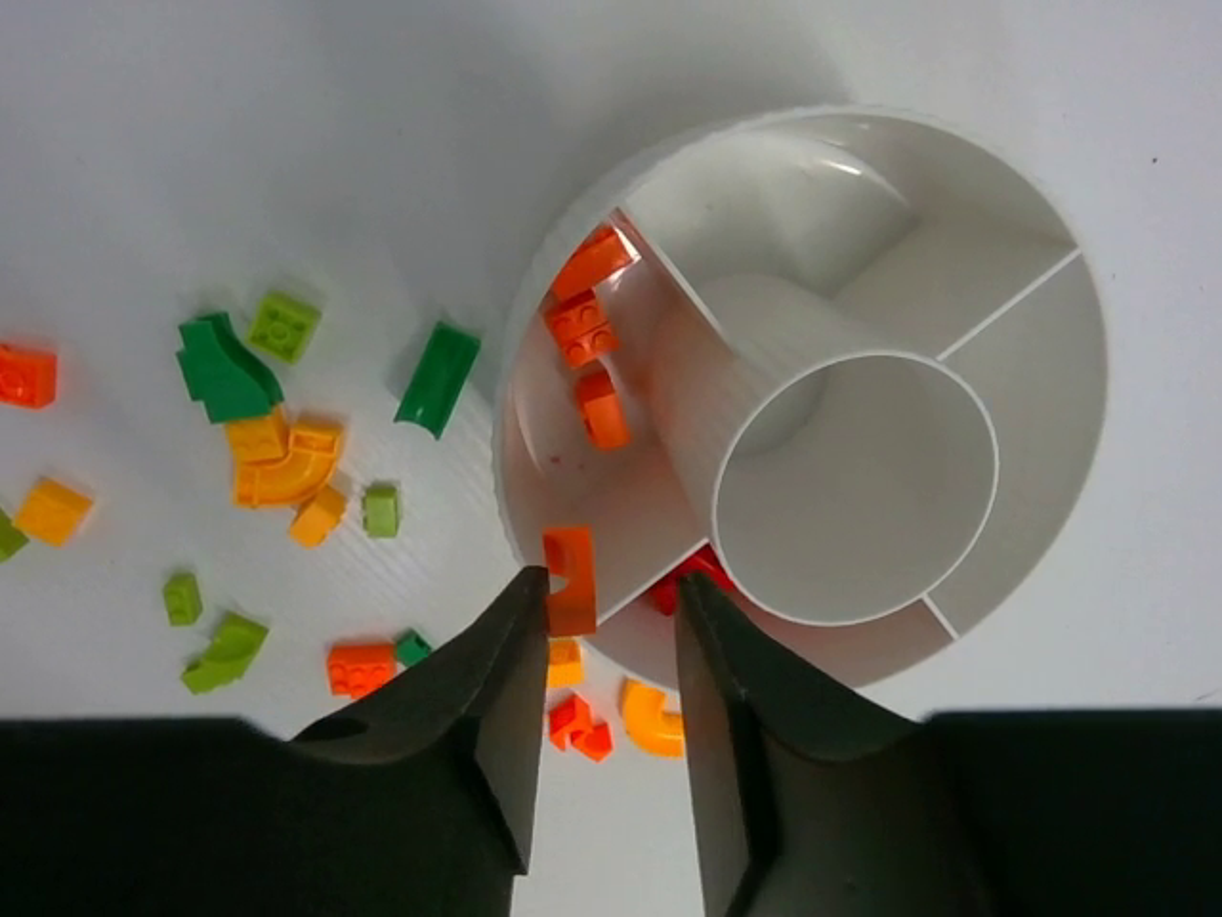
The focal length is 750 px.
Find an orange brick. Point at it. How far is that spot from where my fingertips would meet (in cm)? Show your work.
Where the fingertips would meet: at (610, 577), depth ≈ 14.9 cm
Orange brick: at (575, 577), depth ≈ 14.2 cm
Ahead = object depth − fingertip depth = 14.2 − 14.9 = -0.7 cm
Right of the fingertips ≈ -0.6 cm
Down from the fingertips ≈ -0.1 cm
Straight-line distance = √(ahead² + right² + down²) = √((-0.7)² + (-0.6)² + (-0.1)²) = 0.9 cm
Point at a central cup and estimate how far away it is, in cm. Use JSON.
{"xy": [860, 488], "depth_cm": 20.0}
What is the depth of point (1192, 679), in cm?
35.5
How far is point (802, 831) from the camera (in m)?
0.054
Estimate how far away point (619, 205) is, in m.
0.149
